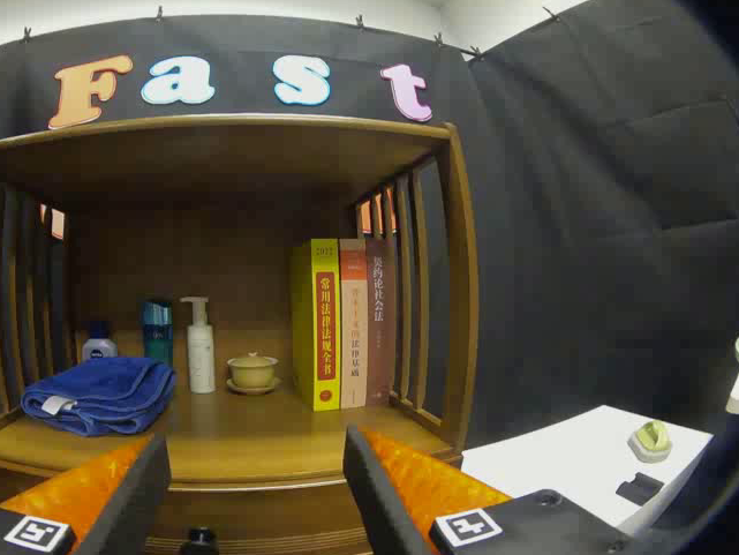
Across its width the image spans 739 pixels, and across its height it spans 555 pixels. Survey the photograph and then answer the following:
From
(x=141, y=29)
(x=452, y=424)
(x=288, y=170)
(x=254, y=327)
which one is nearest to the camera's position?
(x=452, y=424)

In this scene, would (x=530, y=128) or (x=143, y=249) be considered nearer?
(x=143, y=249)

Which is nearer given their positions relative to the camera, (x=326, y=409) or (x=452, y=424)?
(x=452, y=424)

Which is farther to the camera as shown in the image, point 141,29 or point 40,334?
point 141,29

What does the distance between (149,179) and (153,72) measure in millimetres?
802

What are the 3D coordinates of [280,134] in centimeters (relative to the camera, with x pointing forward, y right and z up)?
(38.6, -8.9, 18.4)

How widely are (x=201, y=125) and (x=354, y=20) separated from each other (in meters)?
1.350

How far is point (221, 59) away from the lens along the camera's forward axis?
97.4 centimetres

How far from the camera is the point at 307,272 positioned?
554mm

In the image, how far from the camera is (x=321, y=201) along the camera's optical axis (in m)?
0.698

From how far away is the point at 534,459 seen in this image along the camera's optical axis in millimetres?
621

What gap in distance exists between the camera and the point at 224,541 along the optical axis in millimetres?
280

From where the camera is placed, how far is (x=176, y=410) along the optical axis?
46.8 cm

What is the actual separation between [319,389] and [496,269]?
84.9 centimetres

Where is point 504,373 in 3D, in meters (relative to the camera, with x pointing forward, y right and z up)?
(1.168, 0.466, -0.346)

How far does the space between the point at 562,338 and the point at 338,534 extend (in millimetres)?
1165

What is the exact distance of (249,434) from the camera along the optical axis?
413 millimetres

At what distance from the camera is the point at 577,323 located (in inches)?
49.05

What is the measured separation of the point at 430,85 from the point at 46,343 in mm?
1448

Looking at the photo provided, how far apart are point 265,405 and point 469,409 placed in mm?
311

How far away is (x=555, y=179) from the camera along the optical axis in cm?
125.6

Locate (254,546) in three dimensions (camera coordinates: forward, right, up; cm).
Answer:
(28.9, -9.3, -32.7)

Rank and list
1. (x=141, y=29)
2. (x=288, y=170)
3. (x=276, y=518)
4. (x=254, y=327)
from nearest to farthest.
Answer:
(x=276, y=518) → (x=288, y=170) → (x=254, y=327) → (x=141, y=29)
